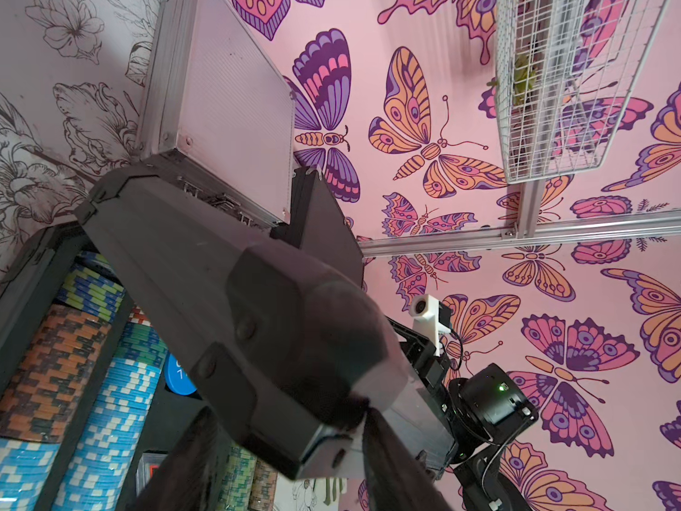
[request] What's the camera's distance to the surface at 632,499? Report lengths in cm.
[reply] Roughly 59 cm.
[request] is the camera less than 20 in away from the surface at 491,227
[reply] no
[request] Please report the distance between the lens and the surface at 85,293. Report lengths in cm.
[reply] 17 cm from the camera.
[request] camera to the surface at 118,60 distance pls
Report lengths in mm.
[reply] Maybe 265 mm.
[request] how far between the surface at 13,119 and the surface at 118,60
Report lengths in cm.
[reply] Looks like 12 cm.
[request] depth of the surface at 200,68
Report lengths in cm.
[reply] 28 cm.
